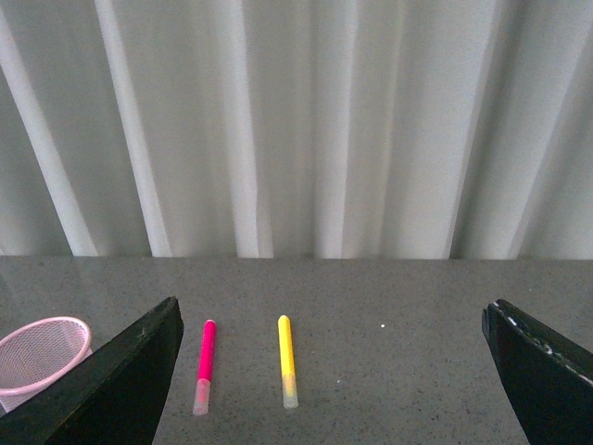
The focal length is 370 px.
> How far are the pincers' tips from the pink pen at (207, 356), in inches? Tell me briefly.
15.1 inches in a straight line.
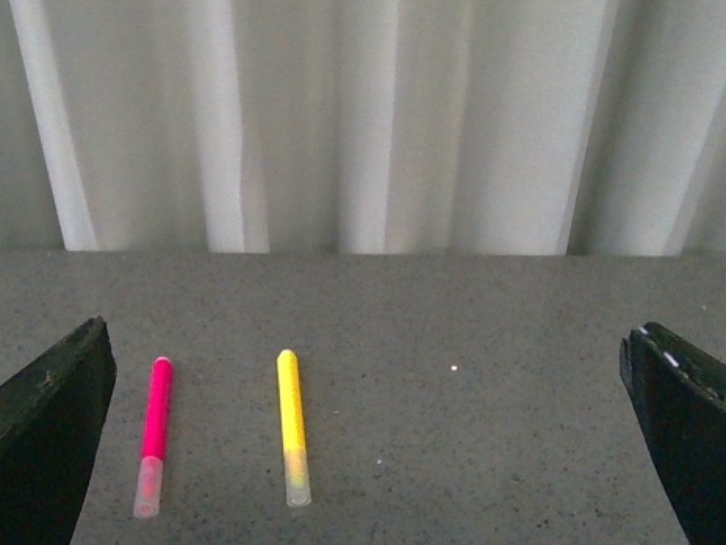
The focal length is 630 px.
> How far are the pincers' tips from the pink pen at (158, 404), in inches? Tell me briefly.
15.5 inches in a straight line.
